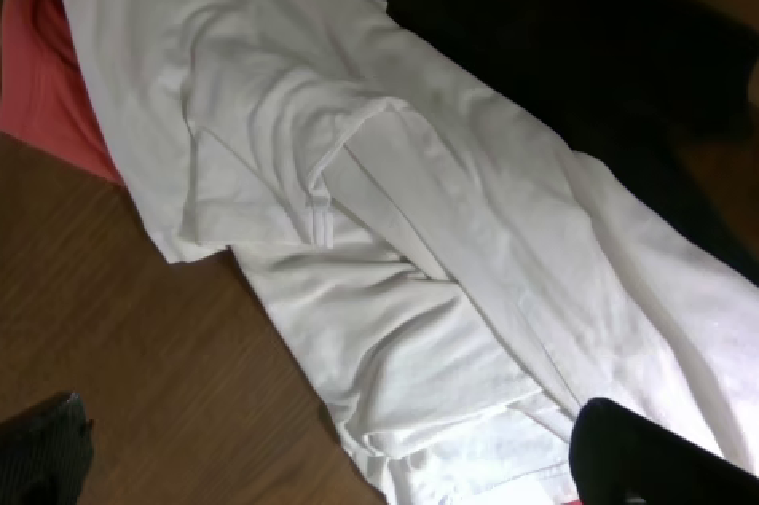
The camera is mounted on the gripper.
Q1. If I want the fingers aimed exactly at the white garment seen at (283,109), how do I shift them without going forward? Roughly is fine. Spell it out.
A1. Left by three centimetres; up by two centimetres

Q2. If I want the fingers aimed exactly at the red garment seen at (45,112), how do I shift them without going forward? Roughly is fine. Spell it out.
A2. Left by sixteen centimetres; up by one centimetre

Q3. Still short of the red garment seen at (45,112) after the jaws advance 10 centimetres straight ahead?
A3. Yes

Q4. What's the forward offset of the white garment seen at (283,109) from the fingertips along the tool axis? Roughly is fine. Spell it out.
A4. Twenty-one centimetres

